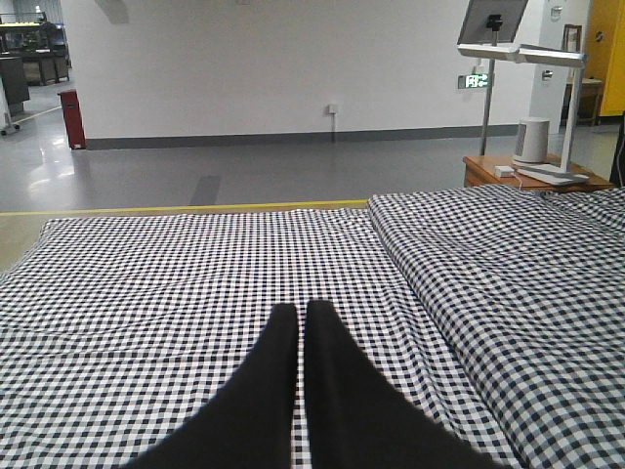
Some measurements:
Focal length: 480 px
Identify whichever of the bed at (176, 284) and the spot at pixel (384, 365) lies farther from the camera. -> It would be the bed at (176, 284).
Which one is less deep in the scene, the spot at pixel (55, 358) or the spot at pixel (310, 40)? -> It looks like the spot at pixel (55, 358) is nearer.
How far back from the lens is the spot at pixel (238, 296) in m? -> Estimated at 1.063 meters.
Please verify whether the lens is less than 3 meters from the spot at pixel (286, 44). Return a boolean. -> False
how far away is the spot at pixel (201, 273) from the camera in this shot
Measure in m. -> I'd estimate 1.173 meters.
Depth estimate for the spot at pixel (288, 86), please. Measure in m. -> That's 4.633 meters.
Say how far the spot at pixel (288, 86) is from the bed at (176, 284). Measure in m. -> 3.778 meters
